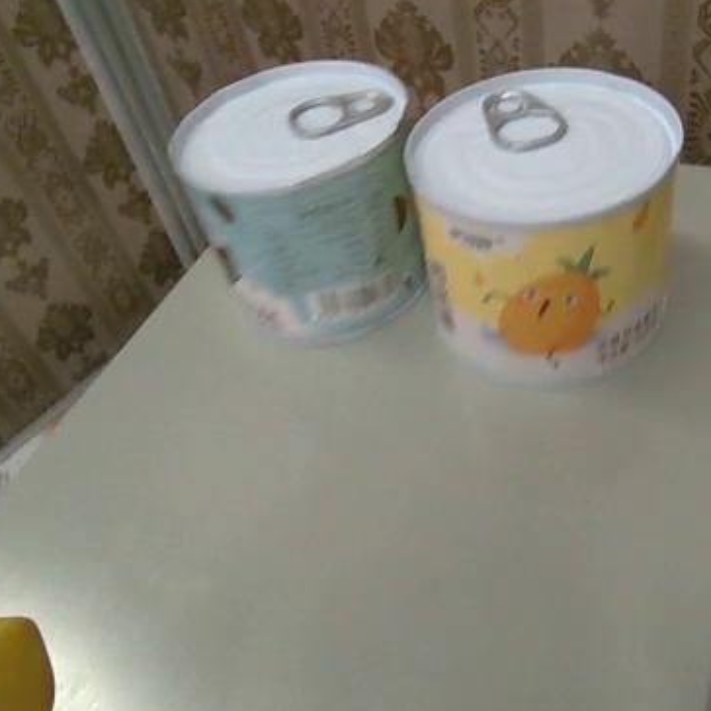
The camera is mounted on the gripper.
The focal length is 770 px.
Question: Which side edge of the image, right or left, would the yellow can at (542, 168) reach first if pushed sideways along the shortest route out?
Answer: right

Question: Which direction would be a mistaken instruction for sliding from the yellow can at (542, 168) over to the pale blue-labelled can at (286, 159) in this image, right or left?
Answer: right

